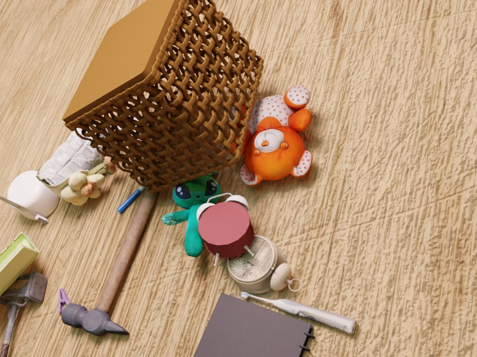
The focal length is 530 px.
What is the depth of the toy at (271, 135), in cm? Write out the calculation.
Edges: (304, 86), (245, 183)
Actual span ~ 19.9 cm
Span in the image = sqrt((304 - 245)**2 + (183 - 86)**2) = 114 px
Distance from the camera = focal length * actual span / span in the image = 530 * 19.9 / 114 = 92.5 cm
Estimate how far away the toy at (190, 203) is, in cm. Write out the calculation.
Edges: (216, 171), (188, 256)
Actual span ~ 15.7 cm
Span in the image = sqrt((216 - 188)**2 + (256 - 171)**2) = 89 px
Distance from the camera = focal length * actual span / span in the image = 530 * 15.7 / 89 = 93.5 cm
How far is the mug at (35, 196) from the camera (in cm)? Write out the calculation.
Edges: (12, 180), (58, 204)
Actual span ~ 10.9 cm
Span in the image = sqrt((58 - 12)**2 + (204 - 180)**2) = 52 px
Distance from the camera = focal length * actual span / span in the image = 530 * 10.9 / 52 = 111.1 cm
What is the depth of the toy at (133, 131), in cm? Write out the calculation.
Edges: (140, 110), (140, 146)
Actual span ~ 7.5 cm
Span in the image = 146 - 110 = 36 px
Distance from the camera = focal length * actual span / span in the image = 530 * 7.5 / 36 = 110.4 cm
